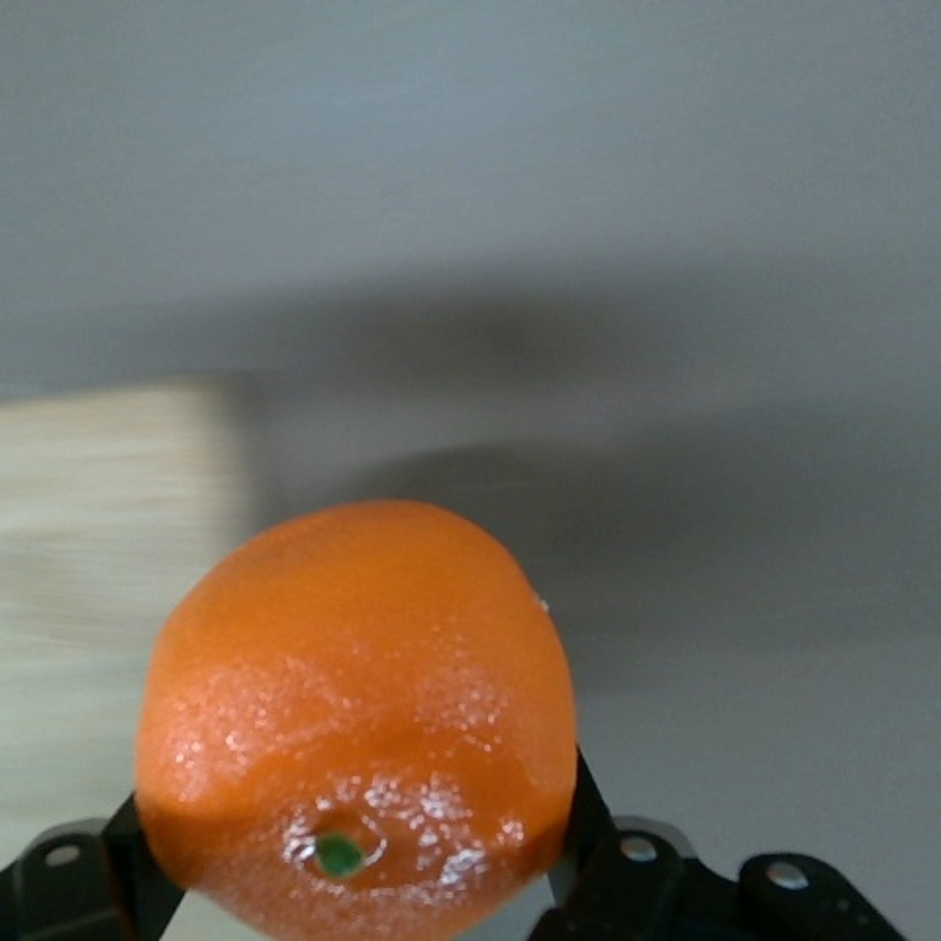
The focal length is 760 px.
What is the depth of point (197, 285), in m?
0.196
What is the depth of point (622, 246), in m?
0.189
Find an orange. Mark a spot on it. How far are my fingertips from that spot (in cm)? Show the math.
Where the fingertips would meet: at (374, 766), depth ≈ 16.4 cm
Orange: at (357, 734), depth ≈ 10.5 cm
Forward = object depth - fingertip depth = 10.5 - 16.4 = -5.9 cm
Right of the fingertips ≈ 0.1 cm
Down from the fingertips ≈ -2.7 cm
Distance = sqrt(forward^2 + right^2 + down^2) = sqrt((-5.9)^2 + 0.1^2 + (-2.7)^2) = 6.5 cm
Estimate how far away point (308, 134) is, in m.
0.184
